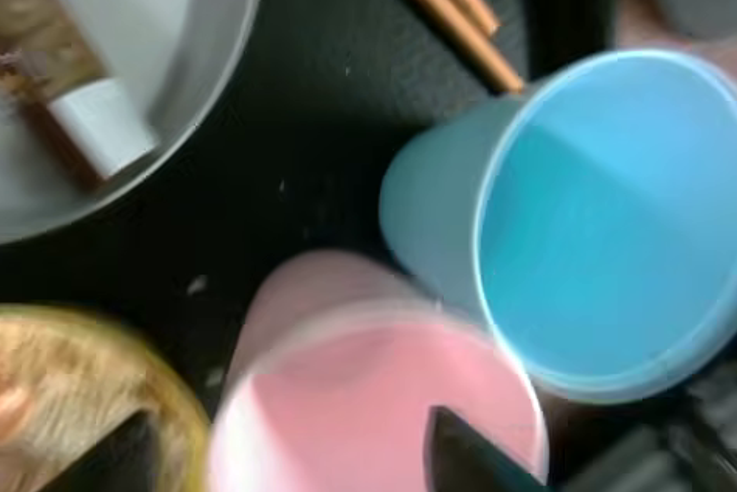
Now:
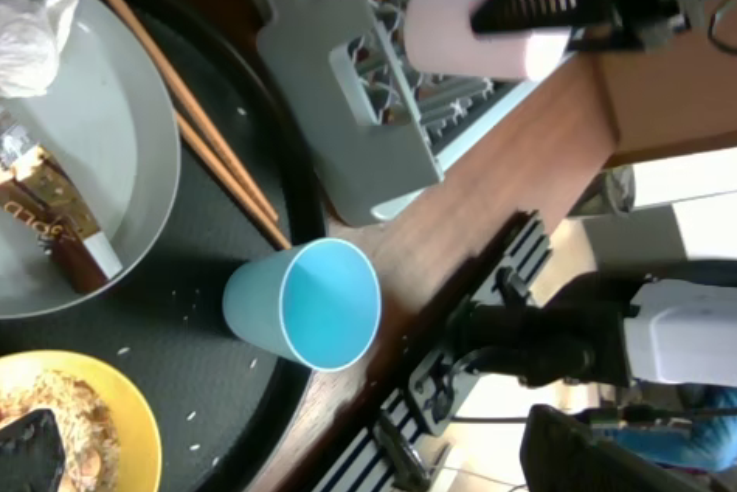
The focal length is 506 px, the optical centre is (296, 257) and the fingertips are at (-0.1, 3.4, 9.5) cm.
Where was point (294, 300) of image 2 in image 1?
[514, 207]
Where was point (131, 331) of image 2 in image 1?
[212, 253]
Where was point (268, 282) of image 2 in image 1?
[459, 171]
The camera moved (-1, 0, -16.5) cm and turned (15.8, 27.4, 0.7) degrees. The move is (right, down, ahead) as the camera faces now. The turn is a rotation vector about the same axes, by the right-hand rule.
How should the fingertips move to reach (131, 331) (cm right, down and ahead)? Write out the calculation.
In image 1: (212, 253)
Lens distortion: small
With the camera's turn undone = (212, 253) rotated by (-15.8, -27.4, -0.7) degrees = (-95, 419)
Disparity in x = -95 - 131 = -226 px
Pixels from centre = -95 - 296 = -391 px
Depth = (focal length * move right - pixels from centre * move ahead) / disparity = (506 * (-1) - (-391) * (-16.5)) / (-226) = (-506 - 6451.5) / (-226) = -6957.5 / (-226) = 30.8 cm
Right of the camera = (x - centre x) * depth / focal length = (131 - 296) * 30.8 / 506 = -10.0 cm
Down from the camera = (y - centre y) * depth / focal length = (331 - 257) * 30.8 / 506 = 4.5 cm
Offset = (right, down, depth) - fingertips = (-10.0, 4.5, 30.8) - (-0.1, 3.4, 9.5) = (-9.9, 1.1, 21.3) cm
Between the fingers? no
